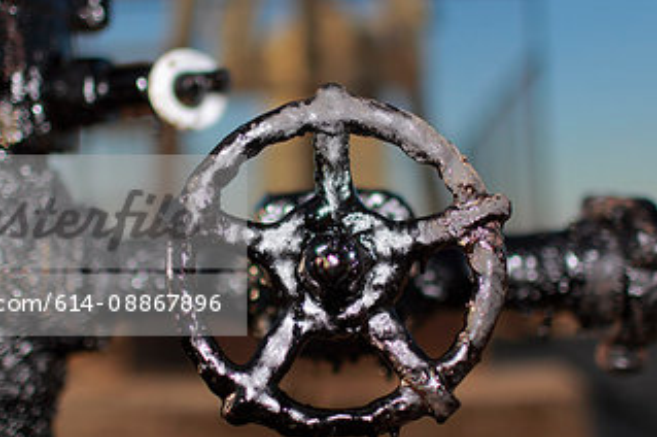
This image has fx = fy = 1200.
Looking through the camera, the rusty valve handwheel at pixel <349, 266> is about 0.67m away.
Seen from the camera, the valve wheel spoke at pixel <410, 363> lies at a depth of 0.69m.
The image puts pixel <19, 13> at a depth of 0.79m.
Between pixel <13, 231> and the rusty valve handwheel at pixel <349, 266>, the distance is 0.24m.
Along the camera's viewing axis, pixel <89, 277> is 0.81m out.
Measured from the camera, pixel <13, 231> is 0.78m away.
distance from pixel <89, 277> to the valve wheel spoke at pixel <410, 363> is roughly 0.24m
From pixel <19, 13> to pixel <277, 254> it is 0.24m.
